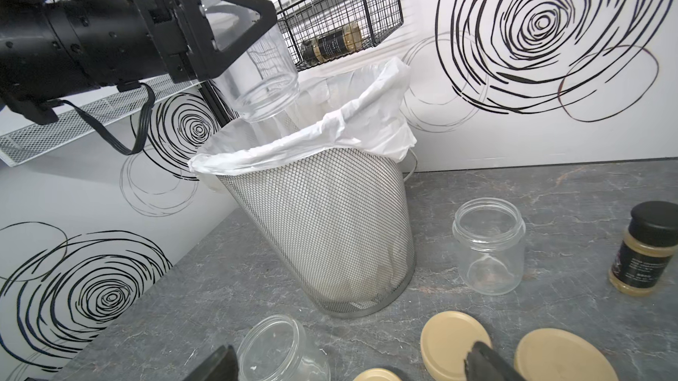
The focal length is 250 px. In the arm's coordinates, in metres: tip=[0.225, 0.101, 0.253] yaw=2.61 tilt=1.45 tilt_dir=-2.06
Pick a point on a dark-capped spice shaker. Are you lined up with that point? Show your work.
Dark-capped spice shaker: pixel (646, 251)
Spot straight below the gripper: below the picture
Gap right in the picture ~ 0.259 m
Gap up in the picture ~ 0.148 m
Picture right, in the arm's axes = (cos(yaw), sin(yaw)) = (cos(2.61), sin(2.61)) = (-0.862, 0.507)
Picture up, in the arm's axes = (-sin(yaw), cos(yaw)) = (-0.507, -0.862)
Move = gap right * picture right + gap up * picture up = 0.259 * (-0.862, 0.507) + 0.148 * (-0.507, -0.862) = (-0.298, 0.004) m
Target = tip + move = (0.225, 0.101) + (-0.298, 0.004) = (-0.073, 0.105) m
Distance to move = sqrt((-0.298)**2 + 0.004**2) = 0.298 m
Lined up (within 0.02 m)? 0.298 >= 0.02, so no
